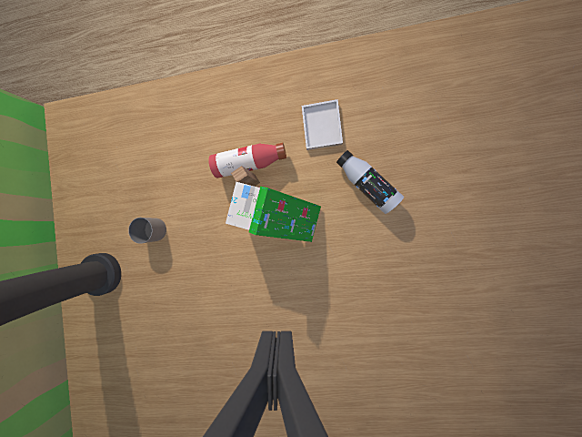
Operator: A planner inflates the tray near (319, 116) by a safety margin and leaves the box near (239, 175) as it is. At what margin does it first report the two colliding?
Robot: 0.112 m
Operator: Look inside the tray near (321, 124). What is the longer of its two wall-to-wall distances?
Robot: 0.077 m
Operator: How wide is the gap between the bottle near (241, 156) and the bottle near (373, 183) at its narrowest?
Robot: 0.094 m
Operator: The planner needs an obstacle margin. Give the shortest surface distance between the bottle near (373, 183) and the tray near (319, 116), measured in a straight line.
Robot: 0.021 m
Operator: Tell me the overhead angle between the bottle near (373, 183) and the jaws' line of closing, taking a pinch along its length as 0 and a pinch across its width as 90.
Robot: 45°
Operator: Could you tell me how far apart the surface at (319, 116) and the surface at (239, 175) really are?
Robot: 0.199 m
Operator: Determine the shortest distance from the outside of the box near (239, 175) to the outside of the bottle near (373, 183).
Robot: 0.152 m
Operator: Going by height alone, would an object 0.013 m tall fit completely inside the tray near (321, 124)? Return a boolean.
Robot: false
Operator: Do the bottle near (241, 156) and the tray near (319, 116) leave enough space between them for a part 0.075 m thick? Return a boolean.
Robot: false
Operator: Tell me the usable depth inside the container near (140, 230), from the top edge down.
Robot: 0.042 m
